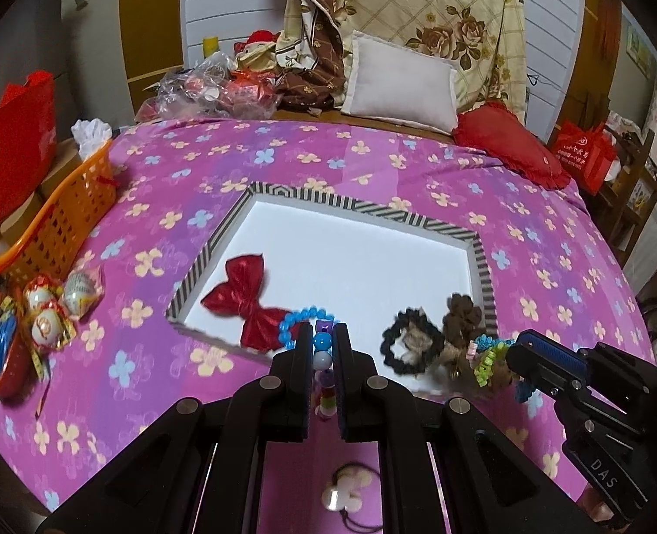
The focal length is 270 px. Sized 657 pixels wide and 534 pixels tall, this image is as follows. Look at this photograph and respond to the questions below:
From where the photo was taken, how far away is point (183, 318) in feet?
0.819

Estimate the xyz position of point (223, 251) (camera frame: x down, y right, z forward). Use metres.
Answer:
(-0.019, -0.129, 0.313)

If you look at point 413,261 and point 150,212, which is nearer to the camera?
point 413,261

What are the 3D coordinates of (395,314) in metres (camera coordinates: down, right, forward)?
(0.052, 0.074, 0.284)

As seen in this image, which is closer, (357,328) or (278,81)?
(357,328)

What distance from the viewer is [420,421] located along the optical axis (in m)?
0.061

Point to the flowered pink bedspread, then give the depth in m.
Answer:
(367, 158), 0.499 m

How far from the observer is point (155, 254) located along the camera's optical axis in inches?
11.59

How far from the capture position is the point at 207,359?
0.766ft

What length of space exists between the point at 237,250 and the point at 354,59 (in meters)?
0.848

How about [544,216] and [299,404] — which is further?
[544,216]

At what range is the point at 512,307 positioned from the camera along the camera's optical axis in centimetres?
30.3

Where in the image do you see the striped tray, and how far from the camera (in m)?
[481,262], 0.308 m

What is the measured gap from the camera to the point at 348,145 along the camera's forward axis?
53.2cm

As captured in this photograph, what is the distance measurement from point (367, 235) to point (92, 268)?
0.396 m

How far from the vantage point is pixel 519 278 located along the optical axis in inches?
13.28

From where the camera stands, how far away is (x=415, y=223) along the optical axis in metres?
0.348

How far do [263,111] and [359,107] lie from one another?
1.008 ft

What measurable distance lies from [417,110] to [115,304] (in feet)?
3.025
